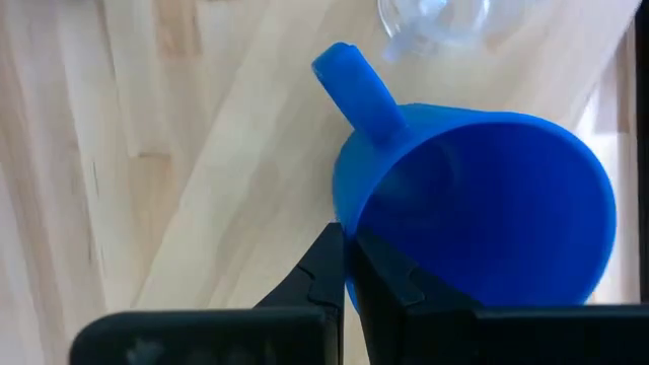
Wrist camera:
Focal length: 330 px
Actual length of the handle at pixel (343, 71), please. (Unit: cm) Leave out the unit.
3.2
What's the minimum gripper opening that fits around the handle at pixel (343, 71), in cm? Leave out the unit.
1.5
Which is farther from the spot the photo was taken from, the cup at pixel (477, 187) or the handle at pixel (343, 71)?
cup
